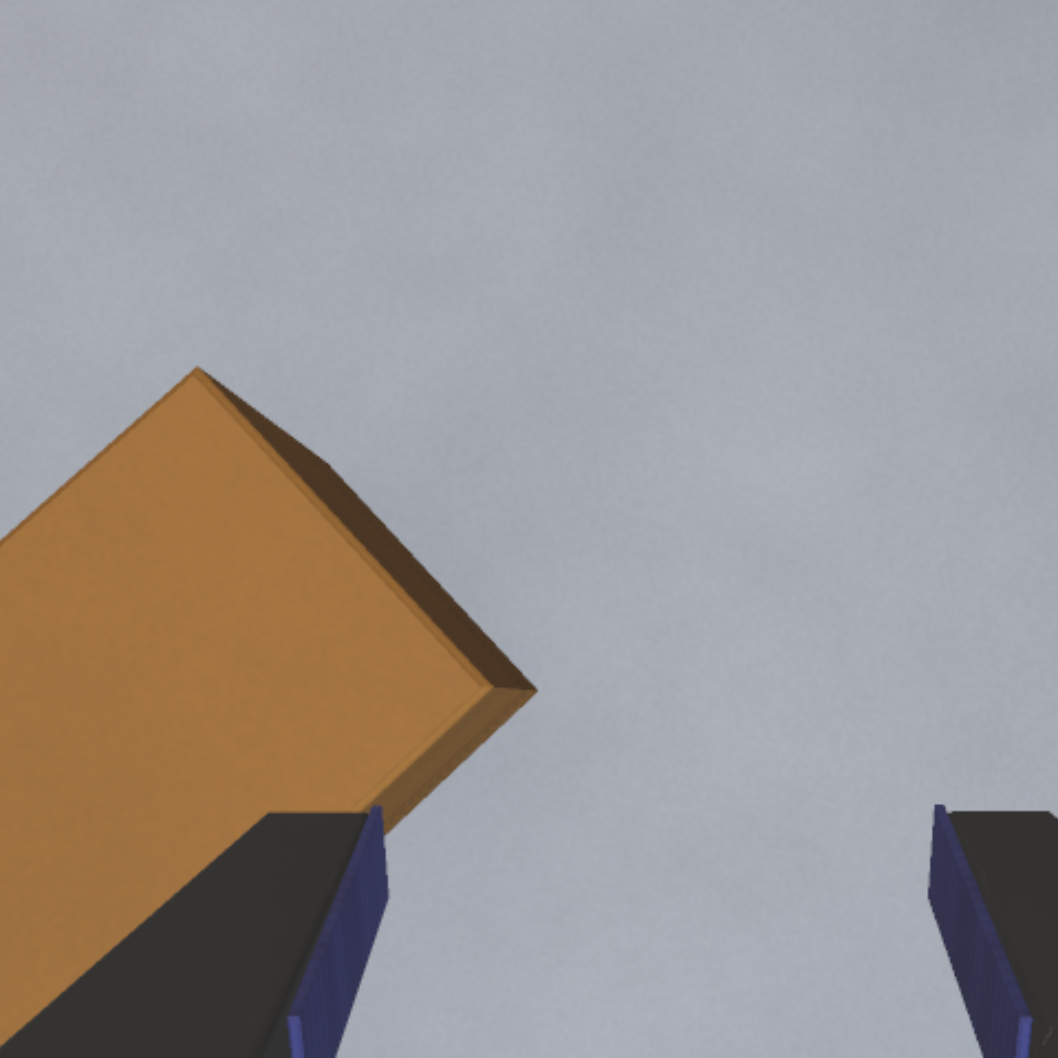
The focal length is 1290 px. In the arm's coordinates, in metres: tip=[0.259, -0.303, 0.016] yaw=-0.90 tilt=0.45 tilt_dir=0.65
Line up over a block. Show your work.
Block: at (82, 741)
Going straight down, the gripper lands at: (652, 784)
Offset right in the image ≈ -0.046 m
Offset up in the image ≈ 0.007 m
Image right, in the arm's axes = (cos(yaw), sin(yaw)) = (cos(-0.90), sin(-0.90)) = (0.622, -0.783)
Image up, in the arm's axes = (-sin(yaw), cos(yaw)) = (0.783, 0.622)
Move = offset right × image right + offset up × image up = -0.046 × (0.622, -0.783) + 0.007 × (0.783, 0.622) = (-0.023, 0.040) m
Goal = tip + move = (0.259, -0.303) + (-0.023, 0.040) = (0.236, -0.263) m
Length of the move = √((-0.023)² + 0.040²) = 0.046 m
Lined up before moving (within 0.02 m)? 0.046 ≥ 0.02, so no
